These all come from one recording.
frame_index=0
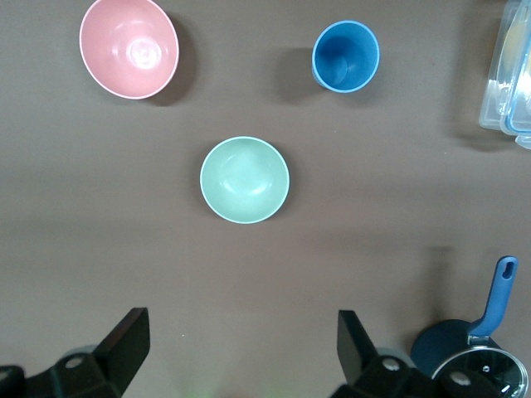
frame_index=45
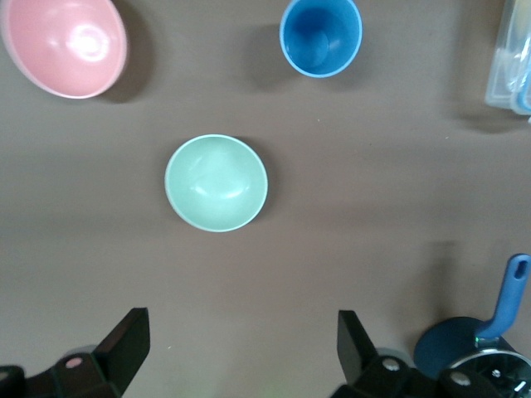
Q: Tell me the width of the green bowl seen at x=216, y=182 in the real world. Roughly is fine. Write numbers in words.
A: Fourteen centimetres
